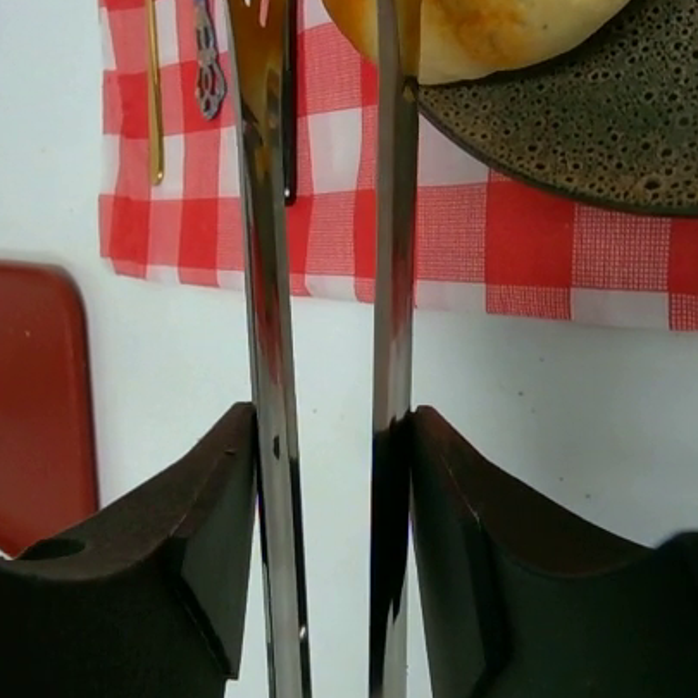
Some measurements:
Distance of the gold utensil at column 259, row 109 from the gripper fingertips? 67 millimeters.
